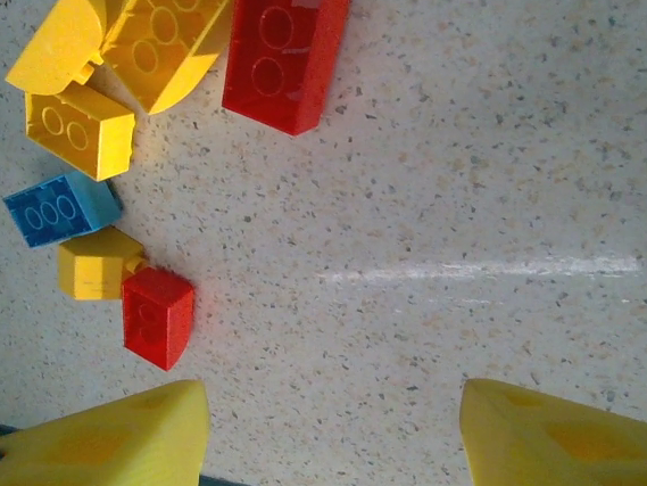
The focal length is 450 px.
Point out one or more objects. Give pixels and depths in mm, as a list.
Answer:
- blue brick [63, 208]: 231 mm
- small red brick [157, 316]: 232 mm
- large red brick [285, 47]: 145 mm

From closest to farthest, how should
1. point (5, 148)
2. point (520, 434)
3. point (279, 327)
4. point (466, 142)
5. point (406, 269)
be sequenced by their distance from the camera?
point (520, 434) → point (466, 142) → point (406, 269) → point (279, 327) → point (5, 148)

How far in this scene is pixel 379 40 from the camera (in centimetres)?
15.2

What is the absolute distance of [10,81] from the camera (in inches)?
7.40

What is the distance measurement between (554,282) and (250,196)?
13.0cm

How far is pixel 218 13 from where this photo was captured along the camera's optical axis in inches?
5.83

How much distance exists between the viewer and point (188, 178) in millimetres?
215

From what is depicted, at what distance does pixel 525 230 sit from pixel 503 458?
0.338 feet

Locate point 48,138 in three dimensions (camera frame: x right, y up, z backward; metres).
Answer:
(-0.133, 0.051, -0.213)

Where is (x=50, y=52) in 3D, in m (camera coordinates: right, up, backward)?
(-0.108, 0.076, -0.175)

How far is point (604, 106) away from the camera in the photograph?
13.3 cm

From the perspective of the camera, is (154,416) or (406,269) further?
(406,269)

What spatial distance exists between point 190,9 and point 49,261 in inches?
8.59

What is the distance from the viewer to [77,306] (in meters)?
0.304

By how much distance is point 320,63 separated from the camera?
14.7 cm

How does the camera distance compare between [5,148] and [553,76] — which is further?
[5,148]

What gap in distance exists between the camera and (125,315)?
243mm
